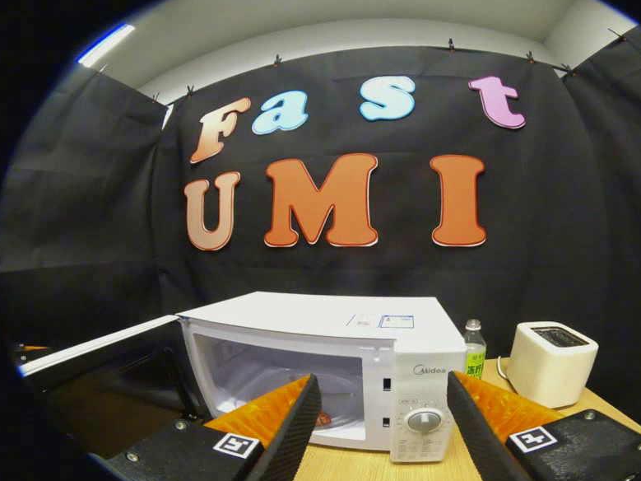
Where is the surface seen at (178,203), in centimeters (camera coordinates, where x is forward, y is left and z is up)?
(100.4, 61.1, 18.3)

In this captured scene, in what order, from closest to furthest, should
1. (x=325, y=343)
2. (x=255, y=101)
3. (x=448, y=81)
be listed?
(x=325, y=343) → (x=448, y=81) → (x=255, y=101)

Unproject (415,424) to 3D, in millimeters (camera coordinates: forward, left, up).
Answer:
(214, -93, -235)

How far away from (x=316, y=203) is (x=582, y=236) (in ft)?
2.845

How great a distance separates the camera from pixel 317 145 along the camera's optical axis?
824 mm

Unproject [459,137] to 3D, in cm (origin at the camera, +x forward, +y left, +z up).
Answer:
(67.4, -40.5, 37.5)

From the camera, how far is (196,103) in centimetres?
100.0

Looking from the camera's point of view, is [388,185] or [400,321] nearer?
[400,321]

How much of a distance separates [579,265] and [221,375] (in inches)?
39.95

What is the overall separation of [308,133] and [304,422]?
2.938 ft

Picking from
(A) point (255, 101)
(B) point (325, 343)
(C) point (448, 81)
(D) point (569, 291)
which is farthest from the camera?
(A) point (255, 101)

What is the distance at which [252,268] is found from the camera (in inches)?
34.27

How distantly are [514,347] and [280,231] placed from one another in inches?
29.67

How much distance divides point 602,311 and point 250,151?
1412mm

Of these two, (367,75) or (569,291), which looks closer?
(569,291)

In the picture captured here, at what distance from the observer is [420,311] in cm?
37.5

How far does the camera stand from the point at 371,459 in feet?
0.838

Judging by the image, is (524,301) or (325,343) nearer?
(325,343)

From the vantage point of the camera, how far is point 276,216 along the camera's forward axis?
0.840 m

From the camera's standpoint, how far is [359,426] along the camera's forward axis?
1.016 feet

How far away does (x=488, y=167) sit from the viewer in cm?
64.1

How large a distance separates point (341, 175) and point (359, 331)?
23.43 inches

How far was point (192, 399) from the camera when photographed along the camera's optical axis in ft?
1.099
